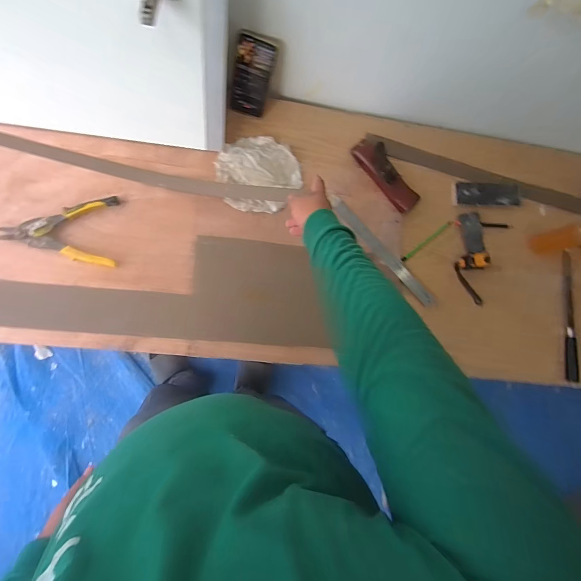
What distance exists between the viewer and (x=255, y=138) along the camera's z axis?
0.777m

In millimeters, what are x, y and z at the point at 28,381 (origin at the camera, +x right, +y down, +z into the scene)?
(-919, 316, 1189)

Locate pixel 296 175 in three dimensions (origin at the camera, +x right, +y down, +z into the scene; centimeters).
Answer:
(1.3, -26.1, 76.7)

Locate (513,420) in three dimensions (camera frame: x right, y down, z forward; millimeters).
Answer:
(929, 538, 1487)

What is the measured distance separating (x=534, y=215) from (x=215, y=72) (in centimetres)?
76.5

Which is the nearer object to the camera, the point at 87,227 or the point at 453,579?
the point at 453,579

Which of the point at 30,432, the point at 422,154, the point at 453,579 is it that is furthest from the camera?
the point at 30,432

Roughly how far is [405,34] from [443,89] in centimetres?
15.0

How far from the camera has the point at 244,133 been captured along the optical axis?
2.559 feet

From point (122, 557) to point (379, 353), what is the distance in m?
0.254

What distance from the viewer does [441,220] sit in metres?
0.844

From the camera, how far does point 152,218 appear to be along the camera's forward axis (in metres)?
0.709

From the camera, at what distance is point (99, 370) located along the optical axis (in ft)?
4.045

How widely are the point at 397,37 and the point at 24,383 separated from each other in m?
1.533

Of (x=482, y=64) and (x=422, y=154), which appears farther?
(x=422, y=154)

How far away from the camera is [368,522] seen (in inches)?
8.36

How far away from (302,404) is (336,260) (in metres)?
0.858

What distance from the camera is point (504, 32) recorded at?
683 mm

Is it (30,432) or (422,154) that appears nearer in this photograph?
(422,154)

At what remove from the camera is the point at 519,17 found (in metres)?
0.659

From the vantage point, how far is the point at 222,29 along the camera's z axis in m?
0.527

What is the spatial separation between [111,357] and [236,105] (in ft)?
3.179

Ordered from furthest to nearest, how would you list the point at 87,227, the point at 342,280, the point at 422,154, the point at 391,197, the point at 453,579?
the point at 422,154
the point at 391,197
the point at 87,227
the point at 342,280
the point at 453,579
